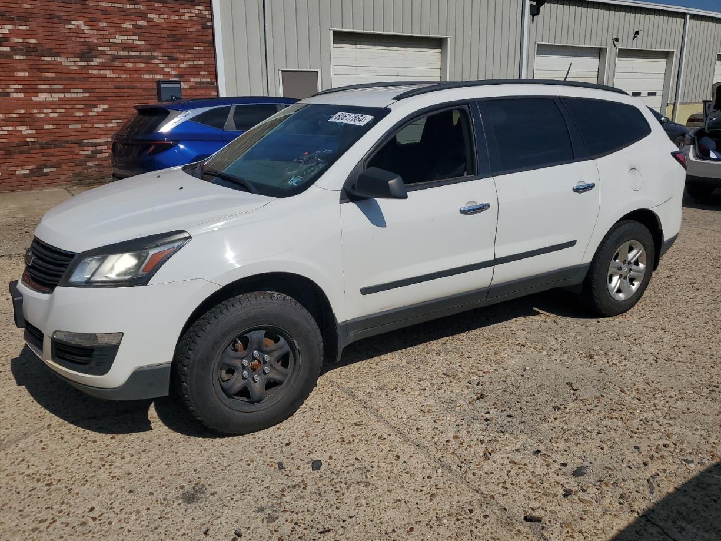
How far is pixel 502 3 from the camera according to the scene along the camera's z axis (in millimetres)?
16269

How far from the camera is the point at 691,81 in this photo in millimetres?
21845

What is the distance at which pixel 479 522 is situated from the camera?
262 cm

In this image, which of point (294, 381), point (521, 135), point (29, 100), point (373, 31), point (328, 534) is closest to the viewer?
point (328, 534)

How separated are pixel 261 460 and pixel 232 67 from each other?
37.0 ft

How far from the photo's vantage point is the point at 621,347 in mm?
4288

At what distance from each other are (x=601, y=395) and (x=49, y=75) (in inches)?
448

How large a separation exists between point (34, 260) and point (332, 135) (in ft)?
5.81

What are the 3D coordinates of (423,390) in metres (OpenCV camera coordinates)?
(0.38, 0.71, 3.72)

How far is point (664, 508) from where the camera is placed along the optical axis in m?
2.69

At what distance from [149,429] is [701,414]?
9.84 ft

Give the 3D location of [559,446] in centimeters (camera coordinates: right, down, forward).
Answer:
(100, 88, 314)

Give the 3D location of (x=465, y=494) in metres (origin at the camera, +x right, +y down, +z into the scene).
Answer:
(0.47, 1.00, 2.79)

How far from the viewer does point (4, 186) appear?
1150cm

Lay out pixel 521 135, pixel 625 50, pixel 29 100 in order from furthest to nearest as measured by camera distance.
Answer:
pixel 625 50, pixel 29 100, pixel 521 135

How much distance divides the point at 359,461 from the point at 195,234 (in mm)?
1355

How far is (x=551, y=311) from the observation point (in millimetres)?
4973

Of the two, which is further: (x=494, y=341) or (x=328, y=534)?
(x=494, y=341)

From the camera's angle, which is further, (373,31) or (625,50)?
(625,50)

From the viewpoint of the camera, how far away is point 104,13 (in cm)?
1162

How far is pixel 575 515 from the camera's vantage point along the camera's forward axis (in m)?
2.66

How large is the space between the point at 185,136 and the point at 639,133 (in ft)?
16.9

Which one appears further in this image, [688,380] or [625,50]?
[625,50]
